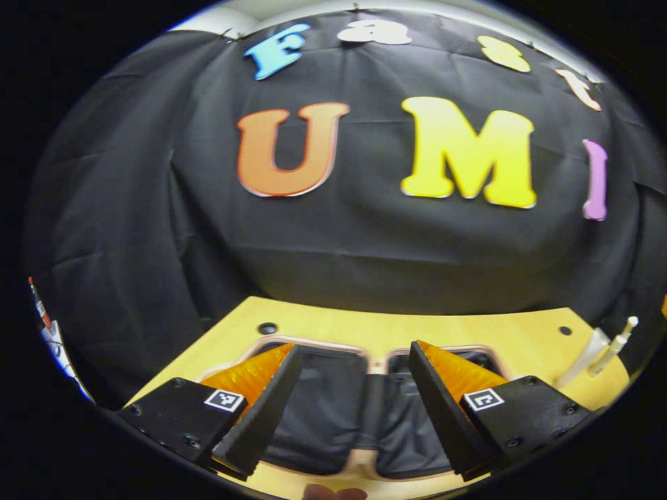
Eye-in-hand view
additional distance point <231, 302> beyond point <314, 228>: 5 inches
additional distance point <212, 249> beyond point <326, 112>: 6 inches
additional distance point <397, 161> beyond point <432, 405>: 13 inches
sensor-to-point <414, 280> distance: 19 inches
